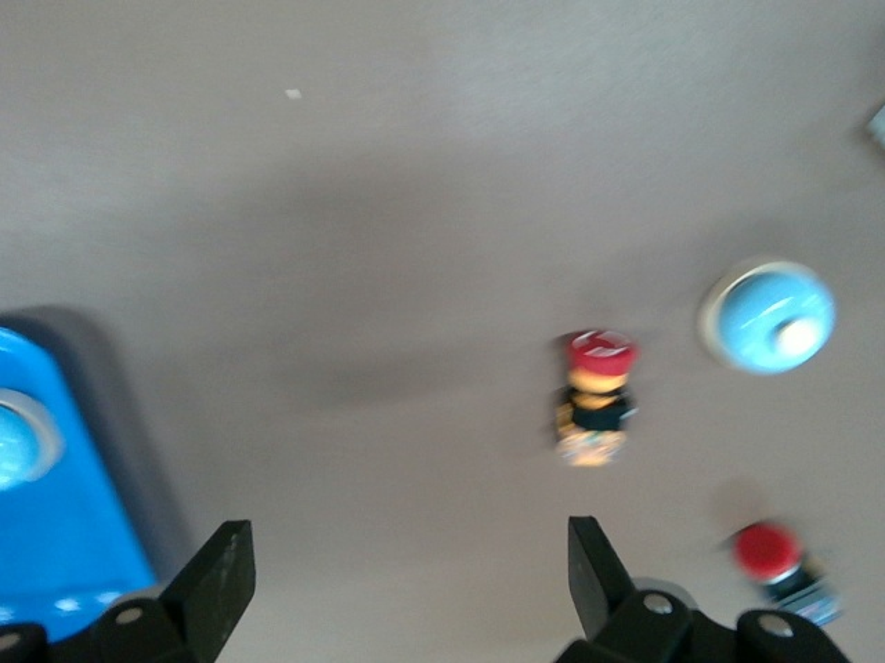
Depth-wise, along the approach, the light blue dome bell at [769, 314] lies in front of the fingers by 12.6 cm.
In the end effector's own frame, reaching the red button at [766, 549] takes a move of 22.9 cm to the right, 10.7 cm down and 18.0 cm forward.
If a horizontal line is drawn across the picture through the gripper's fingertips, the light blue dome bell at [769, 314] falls above it.
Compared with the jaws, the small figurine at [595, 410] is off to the right.
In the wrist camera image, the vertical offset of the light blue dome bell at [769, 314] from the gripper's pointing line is 5.6 cm up.
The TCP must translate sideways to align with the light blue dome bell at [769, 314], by 18.5 cm to the right.
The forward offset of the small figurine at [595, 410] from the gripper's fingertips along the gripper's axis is 15.1 cm.
